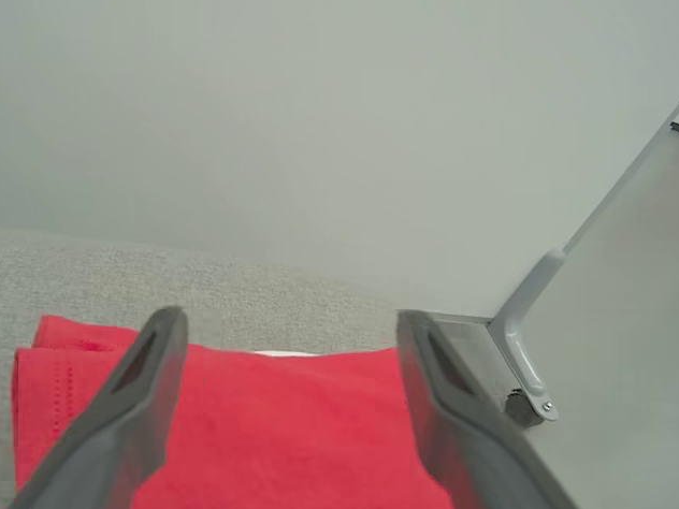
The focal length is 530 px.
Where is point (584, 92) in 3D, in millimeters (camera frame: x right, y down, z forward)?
(300, -199, 705)

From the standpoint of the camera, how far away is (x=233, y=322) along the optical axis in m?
0.334

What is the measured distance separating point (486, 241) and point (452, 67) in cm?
29.1

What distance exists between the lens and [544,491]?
0.070m

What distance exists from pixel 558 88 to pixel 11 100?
24.74 inches

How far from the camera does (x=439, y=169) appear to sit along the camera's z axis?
720mm

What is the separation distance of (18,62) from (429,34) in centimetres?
42.8

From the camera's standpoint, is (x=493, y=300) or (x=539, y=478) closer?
(x=539, y=478)

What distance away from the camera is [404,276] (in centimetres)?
83.9

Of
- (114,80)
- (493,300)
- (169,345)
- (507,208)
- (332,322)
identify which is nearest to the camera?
(169,345)

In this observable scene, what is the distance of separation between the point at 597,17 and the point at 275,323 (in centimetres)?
53.9

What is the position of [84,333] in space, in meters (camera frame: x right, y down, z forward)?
(-0.106, 0.033, 0.207)

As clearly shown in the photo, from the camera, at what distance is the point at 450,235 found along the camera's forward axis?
80.6 cm

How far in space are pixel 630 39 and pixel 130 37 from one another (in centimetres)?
56.8

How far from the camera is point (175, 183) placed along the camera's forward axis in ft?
2.058

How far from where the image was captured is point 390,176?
2.322 ft

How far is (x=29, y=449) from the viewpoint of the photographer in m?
0.158

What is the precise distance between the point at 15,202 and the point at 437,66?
1.685 feet

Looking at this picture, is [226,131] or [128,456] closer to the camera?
[128,456]

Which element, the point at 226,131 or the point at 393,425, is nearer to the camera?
the point at 393,425

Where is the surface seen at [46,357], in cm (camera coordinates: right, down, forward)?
(-10.5, 3.7, 17.7)

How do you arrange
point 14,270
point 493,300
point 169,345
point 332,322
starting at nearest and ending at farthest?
point 169,345 < point 14,270 < point 332,322 < point 493,300

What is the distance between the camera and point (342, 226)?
2.427ft
